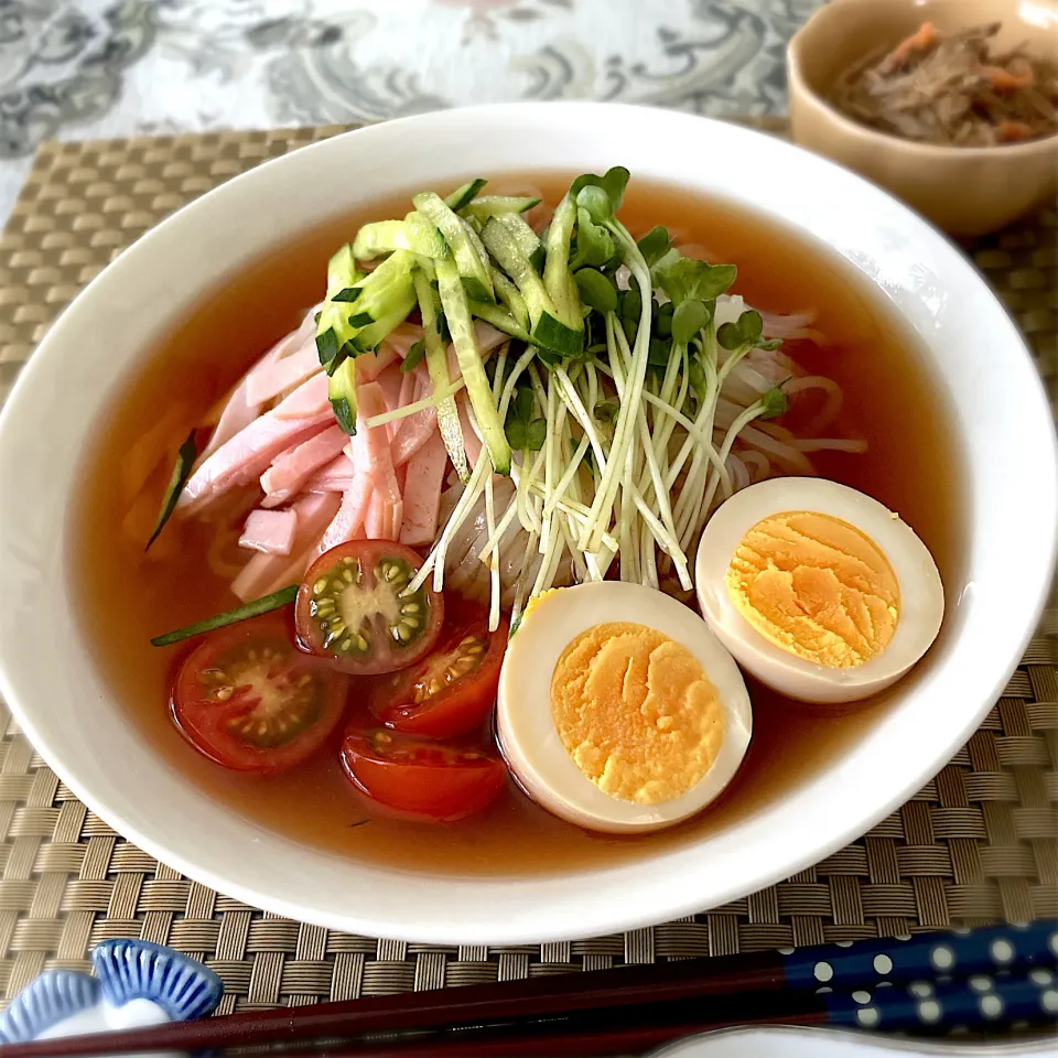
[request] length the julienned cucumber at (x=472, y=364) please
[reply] 5.3 centimeters
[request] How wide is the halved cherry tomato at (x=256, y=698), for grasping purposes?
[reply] 3.0 centimeters
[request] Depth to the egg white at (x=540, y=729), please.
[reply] 24.0 centimeters
